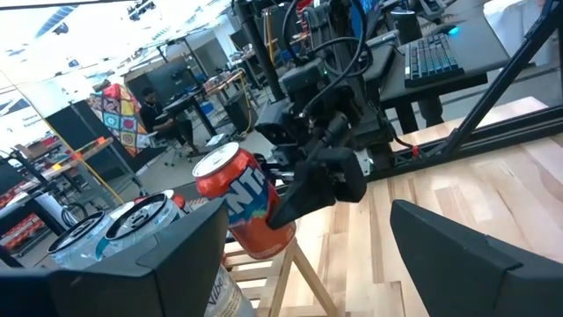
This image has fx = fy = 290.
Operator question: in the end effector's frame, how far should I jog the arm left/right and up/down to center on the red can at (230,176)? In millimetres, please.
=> 61mm to the left / 49mm down
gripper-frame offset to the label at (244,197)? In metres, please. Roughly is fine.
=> 0.05m to the left / 0.07m down / 0.15m forward
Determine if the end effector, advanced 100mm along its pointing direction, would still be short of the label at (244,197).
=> yes
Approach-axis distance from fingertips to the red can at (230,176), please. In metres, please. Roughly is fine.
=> 0.15m
